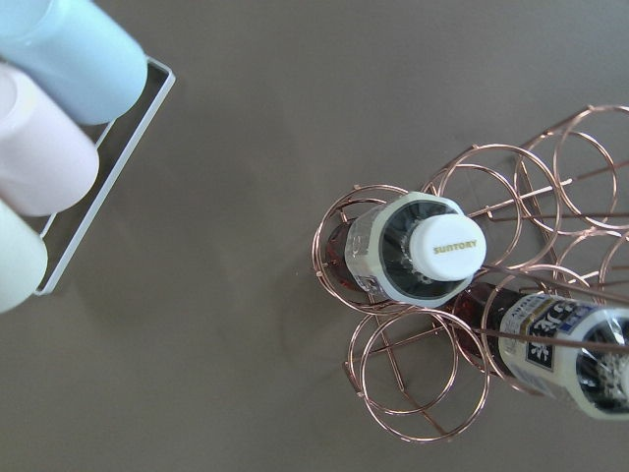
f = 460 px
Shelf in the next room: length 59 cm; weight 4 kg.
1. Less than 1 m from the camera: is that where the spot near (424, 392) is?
yes
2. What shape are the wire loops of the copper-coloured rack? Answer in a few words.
Round, like rings.
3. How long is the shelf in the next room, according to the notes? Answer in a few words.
59 cm long.
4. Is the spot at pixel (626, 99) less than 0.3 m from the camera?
no
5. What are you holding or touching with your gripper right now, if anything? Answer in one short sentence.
No gripper is visible in the photo, so I can't see it holding or touching anything.
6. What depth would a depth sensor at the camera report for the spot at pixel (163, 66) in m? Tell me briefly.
Depth: 0.416 m.
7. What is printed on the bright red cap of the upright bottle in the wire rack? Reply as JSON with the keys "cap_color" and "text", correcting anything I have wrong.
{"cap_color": "white, not red", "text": "SUNTORY"}
